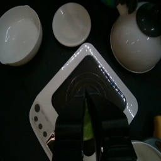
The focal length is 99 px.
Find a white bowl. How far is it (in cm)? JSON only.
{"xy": [19, 34], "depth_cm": 24.5}
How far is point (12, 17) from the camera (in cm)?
24.4
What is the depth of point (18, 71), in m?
0.228
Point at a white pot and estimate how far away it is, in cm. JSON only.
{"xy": [138, 38], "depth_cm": 18.6}
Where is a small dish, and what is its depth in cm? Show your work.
Position in the image: (73, 22)
Edges: (52, 24), (90, 24)
Apparent span = 90 - 52 = 38 px
Real span ≈ 9.6 cm
Distance = focal length * real span / apparent span = 99 * 9.6 / 38 = 25.0 cm
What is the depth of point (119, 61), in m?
0.218
